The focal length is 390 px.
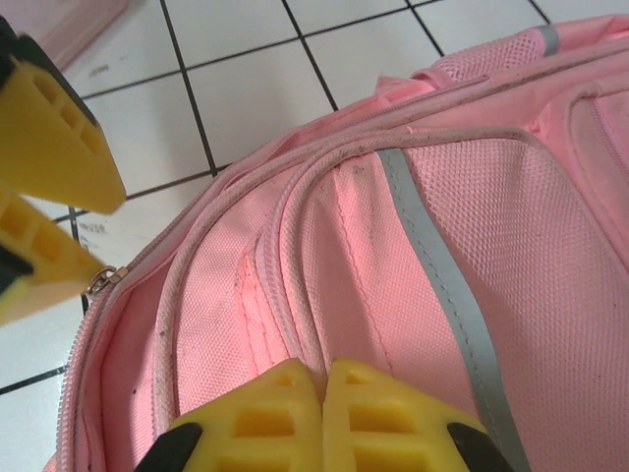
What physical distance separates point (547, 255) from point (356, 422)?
83 mm

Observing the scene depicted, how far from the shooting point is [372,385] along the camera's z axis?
7.6 centimetres

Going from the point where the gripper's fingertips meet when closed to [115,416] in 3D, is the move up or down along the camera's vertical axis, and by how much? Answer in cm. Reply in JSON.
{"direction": "down", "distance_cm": 2.4}

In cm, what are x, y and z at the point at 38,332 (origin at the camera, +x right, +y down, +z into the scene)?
(-16.8, 5.7, 23.5)

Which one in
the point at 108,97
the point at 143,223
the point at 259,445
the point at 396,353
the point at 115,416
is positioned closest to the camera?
the point at 259,445

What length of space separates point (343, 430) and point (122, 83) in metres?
0.329

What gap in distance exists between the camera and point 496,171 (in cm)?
11.7

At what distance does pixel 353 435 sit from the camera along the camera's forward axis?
0.061m

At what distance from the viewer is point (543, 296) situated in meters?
0.113

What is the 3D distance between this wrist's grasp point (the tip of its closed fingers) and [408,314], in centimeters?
3.1

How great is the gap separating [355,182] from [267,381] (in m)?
0.063

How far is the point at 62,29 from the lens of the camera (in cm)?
29.4

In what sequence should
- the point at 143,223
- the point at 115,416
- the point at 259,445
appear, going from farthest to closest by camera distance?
the point at 143,223
the point at 115,416
the point at 259,445

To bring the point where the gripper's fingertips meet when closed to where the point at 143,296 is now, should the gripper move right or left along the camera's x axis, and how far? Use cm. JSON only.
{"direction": "left", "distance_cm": 6.4}

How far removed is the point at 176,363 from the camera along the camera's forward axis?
11.5 cm

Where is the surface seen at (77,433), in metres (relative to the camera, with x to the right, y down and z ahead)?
(-0.073, 0.059, 0.118)

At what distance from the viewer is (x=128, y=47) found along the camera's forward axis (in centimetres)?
32.0

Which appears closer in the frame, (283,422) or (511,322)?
(283,422)

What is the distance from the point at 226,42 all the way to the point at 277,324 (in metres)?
0.296

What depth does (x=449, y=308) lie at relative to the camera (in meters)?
0.105

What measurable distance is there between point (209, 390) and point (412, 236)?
7.3 cm

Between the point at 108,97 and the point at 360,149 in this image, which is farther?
the point at 108,97

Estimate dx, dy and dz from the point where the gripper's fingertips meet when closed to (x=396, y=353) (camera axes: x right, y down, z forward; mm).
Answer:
(20, -4, 12)

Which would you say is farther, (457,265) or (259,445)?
(457,265)

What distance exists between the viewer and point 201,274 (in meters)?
0.124

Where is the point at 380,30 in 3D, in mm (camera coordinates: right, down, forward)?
(56, -175, 322)

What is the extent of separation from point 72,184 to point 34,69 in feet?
0.148
